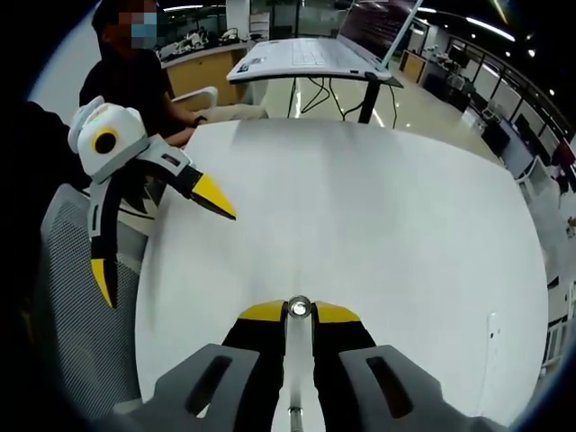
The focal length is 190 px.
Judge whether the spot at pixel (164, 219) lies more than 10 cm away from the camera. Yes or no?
yes
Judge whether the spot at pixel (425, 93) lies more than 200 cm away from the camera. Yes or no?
yes
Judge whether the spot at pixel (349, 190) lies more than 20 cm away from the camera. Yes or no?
yes
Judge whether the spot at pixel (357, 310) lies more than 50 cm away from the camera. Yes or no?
no
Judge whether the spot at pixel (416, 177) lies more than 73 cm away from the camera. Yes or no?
no
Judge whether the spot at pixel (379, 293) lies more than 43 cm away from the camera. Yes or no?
no
